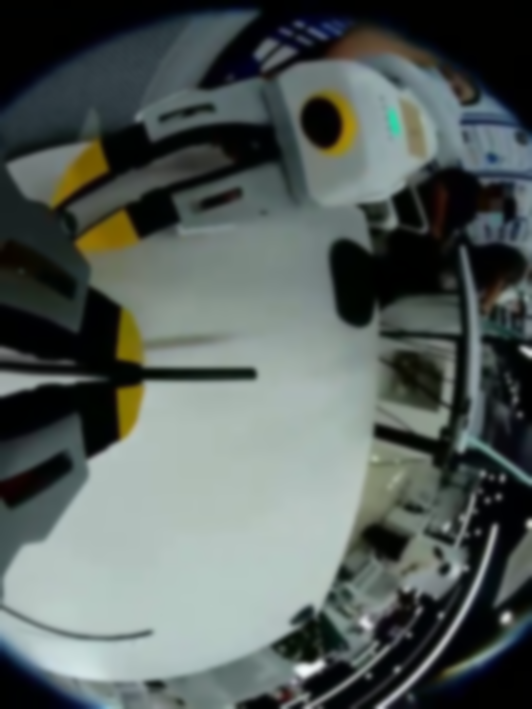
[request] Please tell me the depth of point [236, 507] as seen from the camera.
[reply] Point [236, 507] has a depth from the camera of 19.8 cm.
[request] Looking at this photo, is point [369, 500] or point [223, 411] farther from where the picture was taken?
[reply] Of the two, point [369, 500] and point [223, 411], the farther is point [369, 500].
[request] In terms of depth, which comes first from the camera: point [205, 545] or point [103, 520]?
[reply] Between point [205, 545] and point [103, 520], the one more in the foreground is point [103, 520].
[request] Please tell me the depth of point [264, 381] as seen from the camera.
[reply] Seen from the camera, point [264, 381] lies at a depth of 19.8 cm.
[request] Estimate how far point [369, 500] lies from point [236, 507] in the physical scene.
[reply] The vector from point [236, 507] to point [369, 500] has a length of 293.2 cm.
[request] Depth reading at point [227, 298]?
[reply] Point [227, 298] has a depth from the camera of 16.9 cm.
